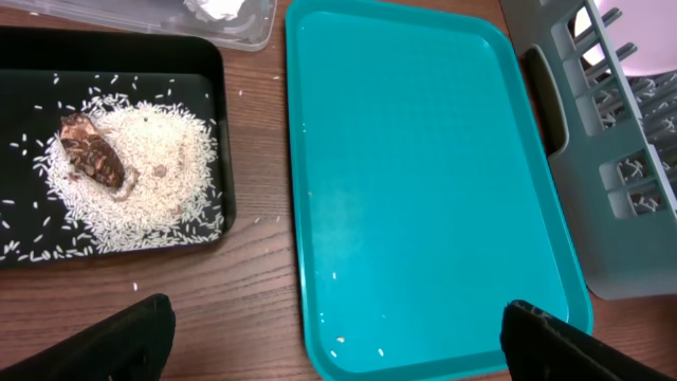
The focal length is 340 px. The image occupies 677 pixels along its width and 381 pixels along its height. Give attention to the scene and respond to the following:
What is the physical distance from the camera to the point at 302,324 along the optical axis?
28.7 centimetres

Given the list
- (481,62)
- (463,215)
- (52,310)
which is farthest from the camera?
(481,62)

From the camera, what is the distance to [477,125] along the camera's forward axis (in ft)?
1.35

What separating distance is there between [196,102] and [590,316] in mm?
448

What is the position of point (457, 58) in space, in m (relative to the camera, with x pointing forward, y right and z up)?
(0.438, 0.151, 0.170)

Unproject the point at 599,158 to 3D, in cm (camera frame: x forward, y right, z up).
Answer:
(37.4, 28.5, 3.7)

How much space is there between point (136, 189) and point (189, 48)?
0.431ft

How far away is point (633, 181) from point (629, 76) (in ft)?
0.51

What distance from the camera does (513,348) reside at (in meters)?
0.09

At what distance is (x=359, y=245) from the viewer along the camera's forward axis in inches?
12.65

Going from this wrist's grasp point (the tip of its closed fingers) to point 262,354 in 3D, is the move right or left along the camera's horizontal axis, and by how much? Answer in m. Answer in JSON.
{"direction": "left", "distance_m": 0.060}

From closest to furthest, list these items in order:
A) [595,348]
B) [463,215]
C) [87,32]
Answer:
[595,348], [87,32], [463,215]

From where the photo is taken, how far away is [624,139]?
35.0 centimetres

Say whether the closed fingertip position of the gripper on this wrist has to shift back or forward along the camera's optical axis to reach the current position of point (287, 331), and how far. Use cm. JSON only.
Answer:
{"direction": "forward", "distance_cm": 18.7}

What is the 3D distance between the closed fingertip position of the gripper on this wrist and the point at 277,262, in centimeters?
21.1

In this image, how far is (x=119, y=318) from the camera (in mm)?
75

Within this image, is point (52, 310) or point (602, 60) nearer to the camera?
point (52, 310)

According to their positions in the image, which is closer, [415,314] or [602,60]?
[415,314]

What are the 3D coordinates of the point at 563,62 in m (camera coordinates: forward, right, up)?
(0.407, 0.268, 0.154)

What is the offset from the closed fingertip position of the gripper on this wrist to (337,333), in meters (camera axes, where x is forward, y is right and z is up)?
(0.194, 0.000, -0.086)

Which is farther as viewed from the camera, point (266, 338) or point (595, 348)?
point (266, 338)

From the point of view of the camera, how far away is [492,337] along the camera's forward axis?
1.077 ft

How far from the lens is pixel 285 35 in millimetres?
378

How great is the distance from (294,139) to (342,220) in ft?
0.29

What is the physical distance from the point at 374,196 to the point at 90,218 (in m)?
0.24

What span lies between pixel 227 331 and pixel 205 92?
21.6 centimetres

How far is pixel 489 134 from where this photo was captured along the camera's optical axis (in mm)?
412
